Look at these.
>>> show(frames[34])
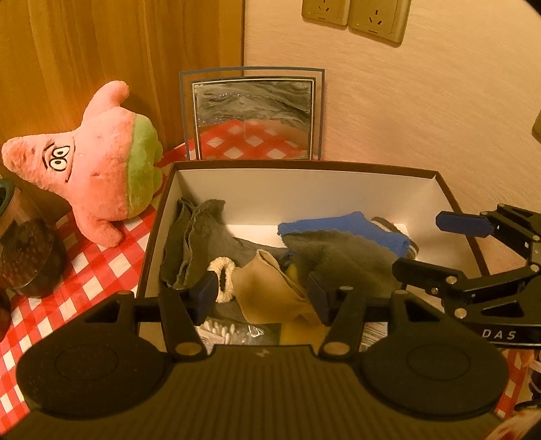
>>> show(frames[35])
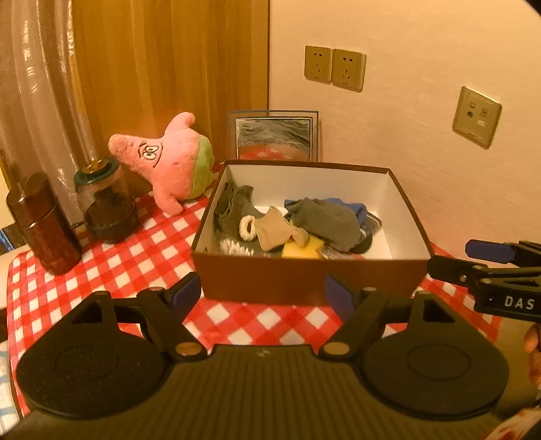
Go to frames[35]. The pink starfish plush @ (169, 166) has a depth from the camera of 0.49 m.
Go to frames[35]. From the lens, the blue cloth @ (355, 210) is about 0.43 m away.
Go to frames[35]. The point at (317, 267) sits 0.30 m from the camera.
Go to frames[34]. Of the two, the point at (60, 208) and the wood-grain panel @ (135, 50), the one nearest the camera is the wood-grain panel @ (135, 50).
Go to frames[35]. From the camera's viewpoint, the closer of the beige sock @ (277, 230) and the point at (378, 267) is the point at (378, 267).
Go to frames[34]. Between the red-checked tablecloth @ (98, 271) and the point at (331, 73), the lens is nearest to the red-checked tablecloth @ (98, 271).
